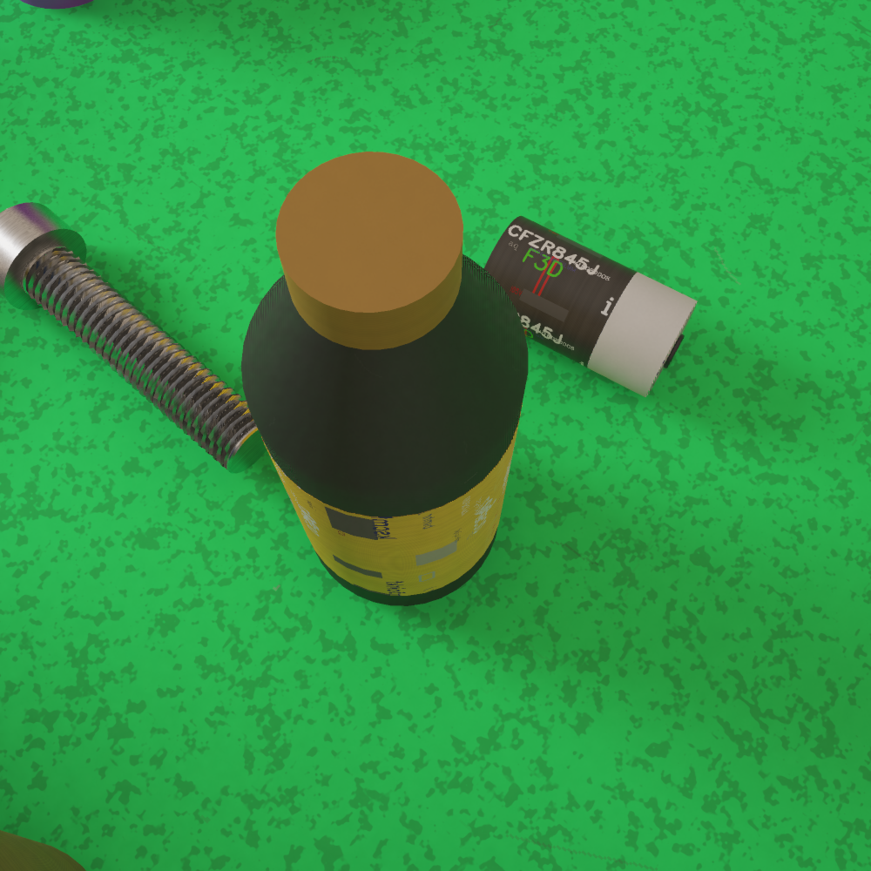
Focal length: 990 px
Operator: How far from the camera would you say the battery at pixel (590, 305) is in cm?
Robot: 29 centimetres
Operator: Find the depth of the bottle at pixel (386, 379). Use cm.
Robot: 17 centimetres
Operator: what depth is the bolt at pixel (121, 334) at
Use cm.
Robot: 30 centimetres
